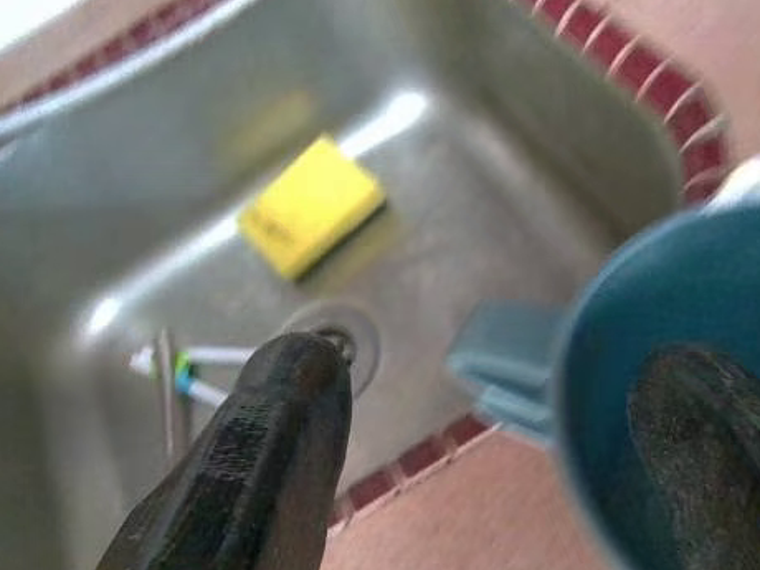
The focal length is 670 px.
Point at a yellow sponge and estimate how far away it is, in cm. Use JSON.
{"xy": [324, 194], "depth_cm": 46.8}
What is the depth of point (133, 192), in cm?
44.7
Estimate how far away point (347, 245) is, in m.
0.48
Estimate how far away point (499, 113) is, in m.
0.45
